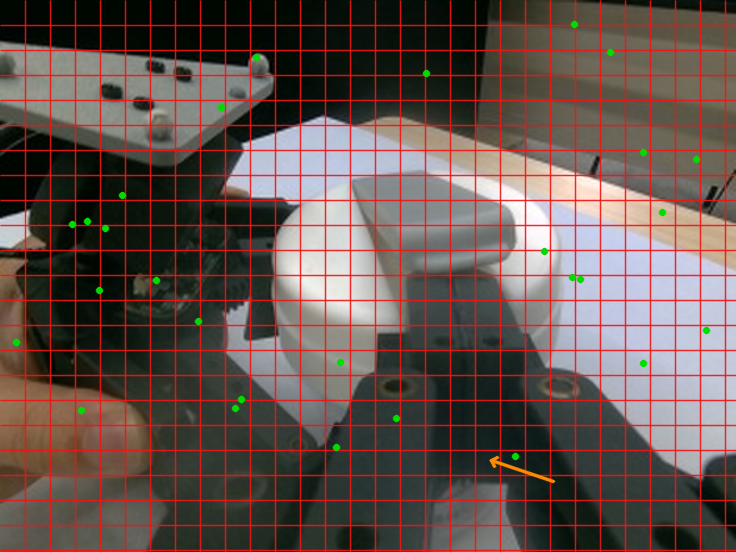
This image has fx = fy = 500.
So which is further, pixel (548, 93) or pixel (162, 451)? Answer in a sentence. It would be pixel (548, 93).
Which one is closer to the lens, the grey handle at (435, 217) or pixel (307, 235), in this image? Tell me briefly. Closer: the grey handle at (435, 217)
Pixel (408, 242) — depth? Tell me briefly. Depth: 94 mm.
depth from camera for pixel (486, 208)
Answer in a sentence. The depth is 97 mm.
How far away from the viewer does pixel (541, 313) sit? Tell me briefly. Depth: 101 mm.
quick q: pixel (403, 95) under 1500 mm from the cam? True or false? True
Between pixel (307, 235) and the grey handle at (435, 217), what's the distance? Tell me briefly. roughly 37 mm
